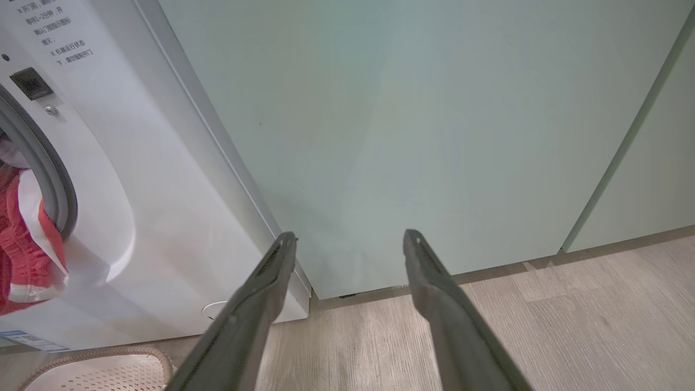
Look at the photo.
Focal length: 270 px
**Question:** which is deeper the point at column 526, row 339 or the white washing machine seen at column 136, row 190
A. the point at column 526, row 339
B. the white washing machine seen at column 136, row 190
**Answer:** A

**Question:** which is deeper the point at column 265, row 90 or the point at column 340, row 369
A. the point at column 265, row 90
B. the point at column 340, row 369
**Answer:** B

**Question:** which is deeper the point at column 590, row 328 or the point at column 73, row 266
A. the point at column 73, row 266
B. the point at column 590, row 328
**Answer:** B

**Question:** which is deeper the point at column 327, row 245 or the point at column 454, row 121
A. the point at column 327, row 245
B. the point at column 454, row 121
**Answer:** A

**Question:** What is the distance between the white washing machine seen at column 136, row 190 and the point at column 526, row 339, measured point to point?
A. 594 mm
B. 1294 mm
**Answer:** A

